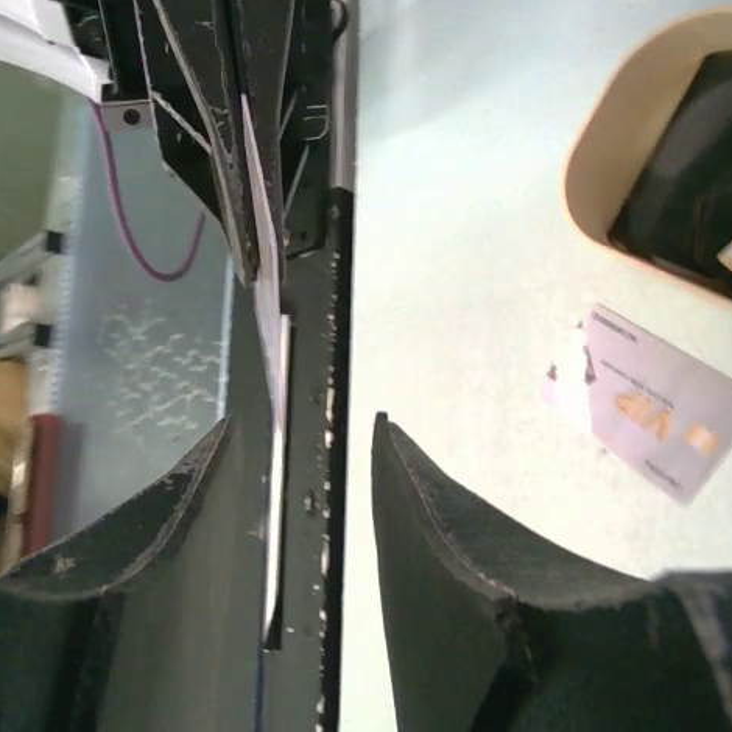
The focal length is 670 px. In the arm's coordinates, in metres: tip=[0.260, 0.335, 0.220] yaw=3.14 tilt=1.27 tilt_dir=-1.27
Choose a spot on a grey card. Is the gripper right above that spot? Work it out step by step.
Grey card: at (667, 411)
Where the gripper would land: (638, 481)
Error right in the image ~ 0.016 m
Error up in the image ~ 0.028 m
Image right, in the arm's axes = (cos(yaw), sin(yaw)) = (cos(3.14), sin(3.14)) = (-1.000, 0.002)
Image up, in the arm's axes = (-sin(yaw), cos(yaw)) = (-0.002, -1.000)
Move = error right * image right + error up * image up = 0.016 * (-1.000, 0.002) + 0.028 * (-0.002, -1.000) = (-0.016, -0.028) m
Goal = tip + move = (0.260, 0.335) + (-0.016, -0.028) = (0.244, 0.307) m
Distance to move = sqrt((-0.016)**2 + (-0.028)**2) = 0.032 m
Lined up (within 0.02 m)? 0.032 >= 0.02, so no
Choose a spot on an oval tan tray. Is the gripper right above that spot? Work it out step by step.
Oval tan tray: at (726, 30)
Where the gripper would land: (638, 481)
Error right in the image ~ 0.068 m
Error up in the image ~ 0.170 m
Image right, in the arm's axes = (cos(yaw), sin(yaw)) = (cos(3.14), sin(3.14)) = (-1.000, 0.002)
Image up, in the arm's axes = (-sin(yaw), cos(yaw)) = (-0.002, -1.000)
Move = error right * image right + error up * image up = 0.068 * (-1.000, 0.002) + 0.170 * (-0.002, -1.000) = (-0.068, -0.170) m
Goal = tip + move = (0.260, 0.335) + (-0.068, -0.170) = (0.192, 0.165) m
Distance to move = sqrt((-0.068)**2 + (-0.170)**2) = 0.183 m
Lined up (within 0.02 m)? 0.183 >= 0.02, so no
